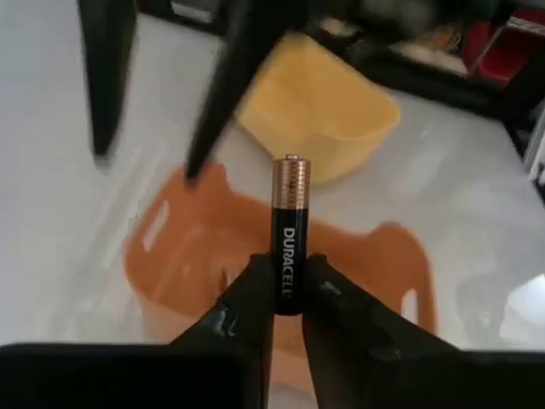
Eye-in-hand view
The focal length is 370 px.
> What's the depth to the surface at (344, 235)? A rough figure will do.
Approximately 24 cm.
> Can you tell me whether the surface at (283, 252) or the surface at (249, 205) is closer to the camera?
The surface at (283, 252).
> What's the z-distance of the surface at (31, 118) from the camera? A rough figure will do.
Approximately 29 cm.
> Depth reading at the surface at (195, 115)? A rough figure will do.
Approximately 35 cm.
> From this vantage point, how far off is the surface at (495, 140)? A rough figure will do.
Approximately 47 cm.
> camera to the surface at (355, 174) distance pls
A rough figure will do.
Approximately 35 cm.
